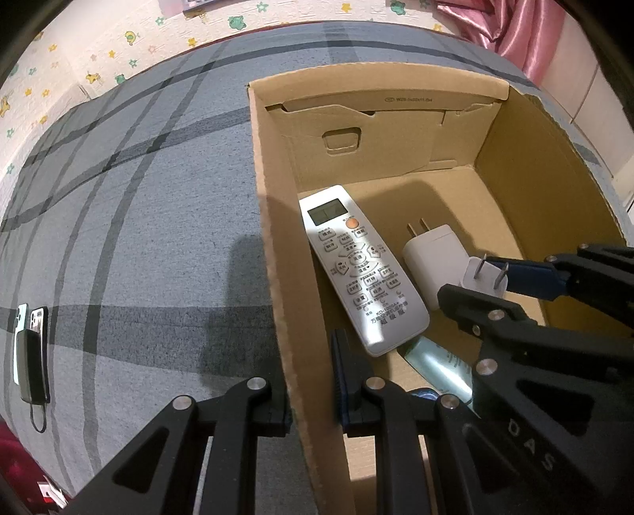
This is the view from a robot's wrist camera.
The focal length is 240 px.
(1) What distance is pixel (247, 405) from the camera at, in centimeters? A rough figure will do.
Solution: It's roughly 7 centimeters from the lens.
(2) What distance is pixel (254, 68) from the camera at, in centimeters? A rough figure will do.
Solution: It's roughly 34 centimeters from the lens.
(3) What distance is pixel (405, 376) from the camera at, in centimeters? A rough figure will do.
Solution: It's roughly 15 centimeters from the lens.
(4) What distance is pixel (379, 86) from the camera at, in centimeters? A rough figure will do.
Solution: It's roughly 12 centimeters from the lens.
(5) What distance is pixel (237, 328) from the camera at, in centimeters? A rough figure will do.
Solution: It's roughly 17 centimeters from the lens.
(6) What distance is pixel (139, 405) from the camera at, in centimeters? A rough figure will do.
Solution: It's roughly 15 centimeters from the lens.
